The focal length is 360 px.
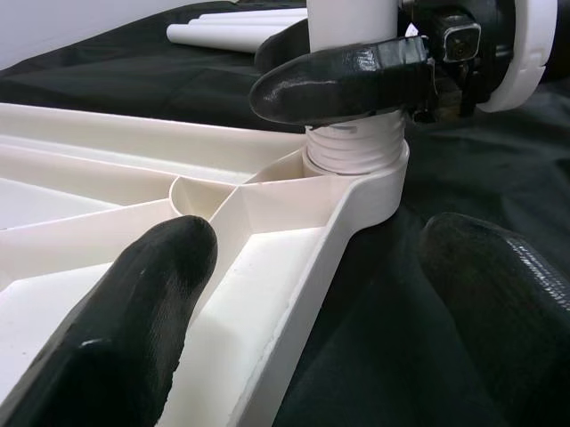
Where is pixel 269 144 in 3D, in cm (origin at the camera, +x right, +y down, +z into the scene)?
(-1.4, -4.1, 22.8)

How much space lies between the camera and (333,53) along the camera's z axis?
13.9cm

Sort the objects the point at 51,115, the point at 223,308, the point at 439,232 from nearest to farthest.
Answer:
the point at 439,232 < the point at 223,308 < the point at 51,115

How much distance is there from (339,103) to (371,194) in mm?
60

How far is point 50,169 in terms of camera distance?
24.8cm

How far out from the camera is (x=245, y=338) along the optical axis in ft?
0.482

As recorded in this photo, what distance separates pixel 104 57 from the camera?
1.528 ft

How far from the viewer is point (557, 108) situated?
26.4 cm

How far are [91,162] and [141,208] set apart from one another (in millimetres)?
78

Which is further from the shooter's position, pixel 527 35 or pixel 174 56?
pixel 174 56

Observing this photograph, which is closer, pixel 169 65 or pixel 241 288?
pixel 241 288

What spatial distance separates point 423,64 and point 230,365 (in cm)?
13.9

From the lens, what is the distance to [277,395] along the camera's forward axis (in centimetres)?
12.4

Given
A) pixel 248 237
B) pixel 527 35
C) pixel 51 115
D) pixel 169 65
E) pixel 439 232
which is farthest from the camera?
pixel 169 65

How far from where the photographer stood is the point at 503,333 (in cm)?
6.9

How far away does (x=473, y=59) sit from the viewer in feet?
0.447

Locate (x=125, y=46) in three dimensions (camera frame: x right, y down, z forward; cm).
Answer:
(-23.1, -22.5, 49.3)

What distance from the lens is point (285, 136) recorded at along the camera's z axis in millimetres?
222

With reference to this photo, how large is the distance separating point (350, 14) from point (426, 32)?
31mm

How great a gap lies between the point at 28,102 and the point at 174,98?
0.534 feet

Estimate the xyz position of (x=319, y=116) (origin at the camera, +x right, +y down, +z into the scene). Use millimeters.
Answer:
(12, -38, 148)

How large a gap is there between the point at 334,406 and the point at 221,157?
0.175m

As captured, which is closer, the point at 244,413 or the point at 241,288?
the point at 244,413
